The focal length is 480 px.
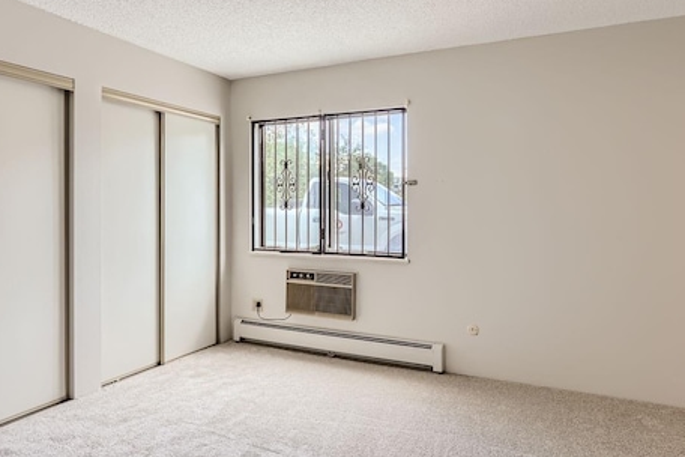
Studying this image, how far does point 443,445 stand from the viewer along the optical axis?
2.61m

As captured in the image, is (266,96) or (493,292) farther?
(266,96)

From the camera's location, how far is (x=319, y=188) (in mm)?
4277

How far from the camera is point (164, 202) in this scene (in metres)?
4.00

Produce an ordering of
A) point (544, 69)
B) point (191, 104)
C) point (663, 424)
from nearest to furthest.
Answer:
point (663, 424)
point (544, 69)
point (191, 104)

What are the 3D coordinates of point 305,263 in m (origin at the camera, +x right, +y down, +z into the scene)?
(-0.32, 0.31, 4.33)

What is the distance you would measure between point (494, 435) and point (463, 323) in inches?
41.6

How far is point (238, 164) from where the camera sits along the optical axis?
4671mm

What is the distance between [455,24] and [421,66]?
61cm

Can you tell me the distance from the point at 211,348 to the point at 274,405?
1539 mm

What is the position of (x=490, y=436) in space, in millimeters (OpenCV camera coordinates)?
(828, 1154, 2693)

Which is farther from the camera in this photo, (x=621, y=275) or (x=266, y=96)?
(x=266, y=96)

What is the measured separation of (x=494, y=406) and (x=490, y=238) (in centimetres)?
117

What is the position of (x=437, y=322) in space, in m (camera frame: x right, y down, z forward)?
(0.76, 0.73, 3.77)

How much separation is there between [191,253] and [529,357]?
9.54ft

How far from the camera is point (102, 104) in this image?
3.48 m

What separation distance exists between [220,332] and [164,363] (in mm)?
683

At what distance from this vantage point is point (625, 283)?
3.12m

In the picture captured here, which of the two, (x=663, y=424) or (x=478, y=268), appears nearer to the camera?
(x=663, y=424)

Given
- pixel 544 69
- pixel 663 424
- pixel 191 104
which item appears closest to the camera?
pixel 663 424

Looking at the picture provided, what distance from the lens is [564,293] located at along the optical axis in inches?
130

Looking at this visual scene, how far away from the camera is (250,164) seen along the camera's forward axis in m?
4.60

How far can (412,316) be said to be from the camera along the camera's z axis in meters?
3.87
